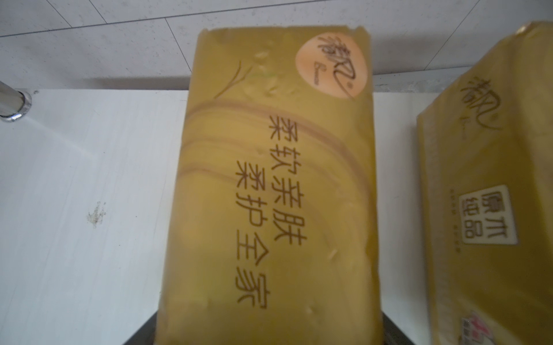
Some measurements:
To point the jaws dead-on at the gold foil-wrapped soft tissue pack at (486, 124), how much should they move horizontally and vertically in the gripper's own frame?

right by 10.2 cm, then up by 7.0 cm

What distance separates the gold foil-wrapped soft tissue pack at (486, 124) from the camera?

9.1 cm

